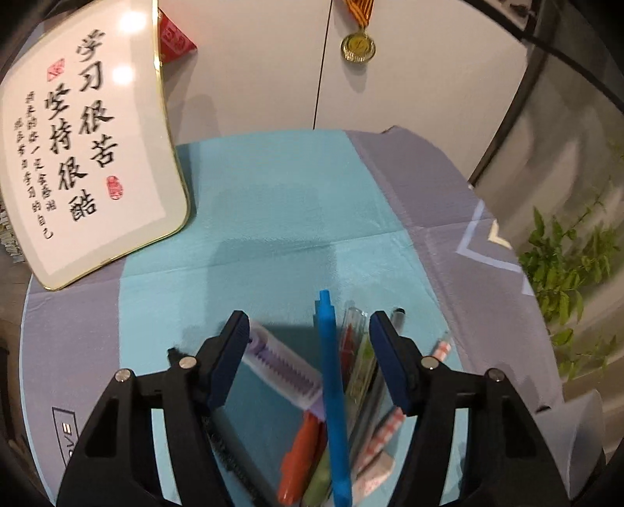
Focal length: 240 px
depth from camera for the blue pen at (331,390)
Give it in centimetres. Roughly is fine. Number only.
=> 11
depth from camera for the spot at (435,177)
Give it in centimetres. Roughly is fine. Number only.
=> 26
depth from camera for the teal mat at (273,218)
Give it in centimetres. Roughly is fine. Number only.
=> 20
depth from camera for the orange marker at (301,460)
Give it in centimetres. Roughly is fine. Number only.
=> 10
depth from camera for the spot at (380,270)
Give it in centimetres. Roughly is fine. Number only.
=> 18
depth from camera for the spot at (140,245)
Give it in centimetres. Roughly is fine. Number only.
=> 16
